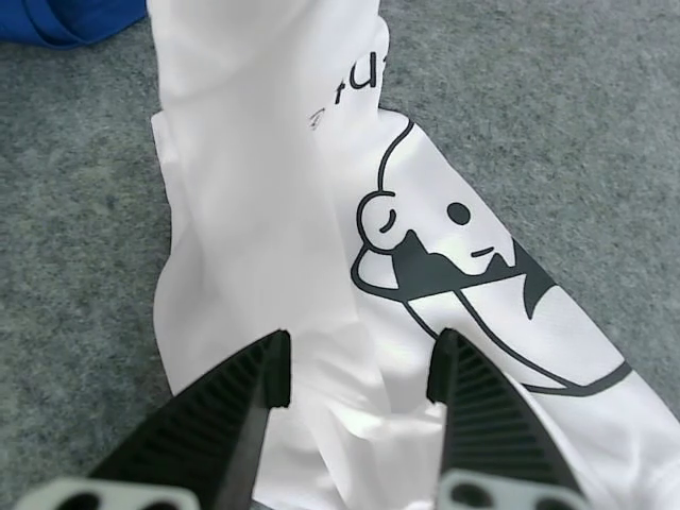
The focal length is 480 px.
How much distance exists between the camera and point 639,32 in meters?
0.253

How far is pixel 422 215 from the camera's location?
19.8 cm

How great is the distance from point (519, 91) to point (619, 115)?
5.2 centimetres

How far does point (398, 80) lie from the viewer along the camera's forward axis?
0.729 ft

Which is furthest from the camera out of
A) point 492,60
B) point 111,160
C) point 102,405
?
point 492,60

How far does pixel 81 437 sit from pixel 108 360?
26 millimetres

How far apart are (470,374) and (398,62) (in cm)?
16.7

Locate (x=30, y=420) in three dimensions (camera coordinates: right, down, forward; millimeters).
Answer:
(-107, 55, 161)

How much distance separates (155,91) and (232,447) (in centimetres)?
16.8

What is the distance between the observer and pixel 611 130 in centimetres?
23.1

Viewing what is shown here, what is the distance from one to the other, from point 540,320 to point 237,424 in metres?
0.133

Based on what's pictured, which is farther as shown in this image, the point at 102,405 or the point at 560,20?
the point at 560,20

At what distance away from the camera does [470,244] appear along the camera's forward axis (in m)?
0.193

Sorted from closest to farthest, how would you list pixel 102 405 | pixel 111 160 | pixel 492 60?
pixel 102 405
pixel 111 160
pixel 492 60

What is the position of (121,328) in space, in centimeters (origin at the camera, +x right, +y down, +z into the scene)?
(-8.1, 2.7, 17.3)

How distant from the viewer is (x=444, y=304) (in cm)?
18.5

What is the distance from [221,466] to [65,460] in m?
0.111

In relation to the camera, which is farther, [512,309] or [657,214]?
[657,214]

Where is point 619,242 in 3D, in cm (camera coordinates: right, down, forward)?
(12.0, -0.5, 21.3)

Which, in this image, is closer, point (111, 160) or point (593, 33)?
point (111, 160)

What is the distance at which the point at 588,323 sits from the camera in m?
0.185

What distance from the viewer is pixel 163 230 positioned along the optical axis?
186 millimetres

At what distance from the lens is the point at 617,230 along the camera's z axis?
0.704 ft
